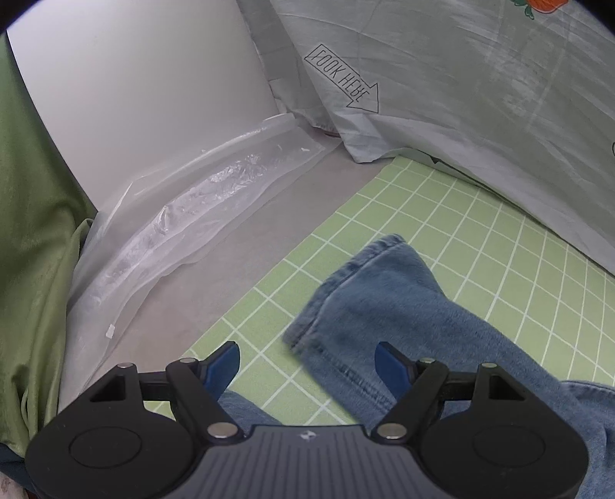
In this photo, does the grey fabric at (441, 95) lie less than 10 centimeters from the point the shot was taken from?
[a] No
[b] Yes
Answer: [a] No
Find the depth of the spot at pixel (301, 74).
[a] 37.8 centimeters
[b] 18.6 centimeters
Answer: [a] 37.8 centimeters
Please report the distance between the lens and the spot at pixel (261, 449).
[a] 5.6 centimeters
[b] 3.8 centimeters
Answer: [a] 5.6 centimeters
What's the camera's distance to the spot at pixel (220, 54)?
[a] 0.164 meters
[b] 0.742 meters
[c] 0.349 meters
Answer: [c] 0.349 meters
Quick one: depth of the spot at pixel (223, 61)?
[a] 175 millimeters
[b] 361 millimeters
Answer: [b] 361 millimeters
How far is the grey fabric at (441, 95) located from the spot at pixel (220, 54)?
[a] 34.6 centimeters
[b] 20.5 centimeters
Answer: [a] 34.6 centimeters
